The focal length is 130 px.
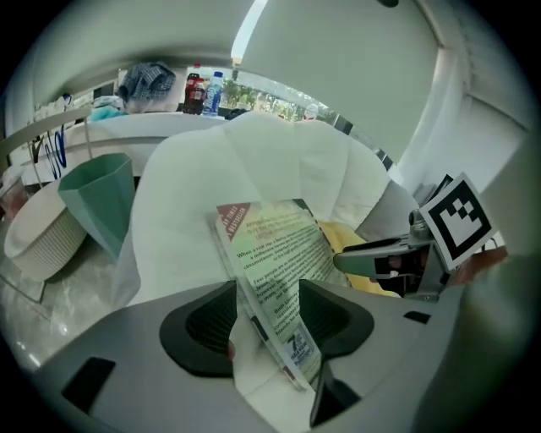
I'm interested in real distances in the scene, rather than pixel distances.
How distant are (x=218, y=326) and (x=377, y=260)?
188mm

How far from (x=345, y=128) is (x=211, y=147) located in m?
1.034

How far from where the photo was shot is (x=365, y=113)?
62.0 cm

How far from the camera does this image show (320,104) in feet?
2.030

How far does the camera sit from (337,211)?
0.429 meters

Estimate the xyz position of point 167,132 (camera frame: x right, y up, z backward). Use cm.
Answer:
(-42.4, 35.0, -39.4)

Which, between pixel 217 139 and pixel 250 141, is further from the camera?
pixel 250 141

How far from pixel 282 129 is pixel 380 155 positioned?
1525mm

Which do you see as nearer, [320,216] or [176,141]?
[176,141]

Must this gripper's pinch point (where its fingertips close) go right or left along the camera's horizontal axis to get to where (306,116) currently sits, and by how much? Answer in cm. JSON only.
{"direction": "right", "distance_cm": 18.3}

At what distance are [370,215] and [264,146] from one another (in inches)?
17.33

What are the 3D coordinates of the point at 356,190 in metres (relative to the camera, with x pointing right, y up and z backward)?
(0.318, 0.091, -0.407)

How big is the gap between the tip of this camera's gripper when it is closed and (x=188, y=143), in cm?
24.9

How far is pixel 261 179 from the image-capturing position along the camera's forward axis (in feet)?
0.967

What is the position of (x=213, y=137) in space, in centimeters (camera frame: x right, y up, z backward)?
(-11.2, 15.8, -22.2)

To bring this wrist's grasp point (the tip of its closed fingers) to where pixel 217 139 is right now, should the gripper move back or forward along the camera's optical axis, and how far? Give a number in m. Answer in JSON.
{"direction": "forward", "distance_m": 0.116}

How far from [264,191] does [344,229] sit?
0.278 meters

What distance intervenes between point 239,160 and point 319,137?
30.5 cm

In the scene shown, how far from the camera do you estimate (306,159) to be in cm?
37.3

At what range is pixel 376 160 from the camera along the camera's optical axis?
0.413m

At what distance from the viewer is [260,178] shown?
0.959 feet

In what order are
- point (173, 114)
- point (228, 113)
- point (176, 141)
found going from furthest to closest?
point (228, 113)
point (173, 114)
point (176, 141)

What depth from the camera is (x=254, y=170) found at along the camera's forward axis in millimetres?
278

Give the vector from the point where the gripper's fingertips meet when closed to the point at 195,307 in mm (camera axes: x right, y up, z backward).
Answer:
(-47, 5, 57)

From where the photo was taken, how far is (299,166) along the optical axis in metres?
0.371

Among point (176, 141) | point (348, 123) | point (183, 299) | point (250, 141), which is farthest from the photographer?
point (348, 123)

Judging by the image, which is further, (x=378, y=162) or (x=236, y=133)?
(x=378, y=162)
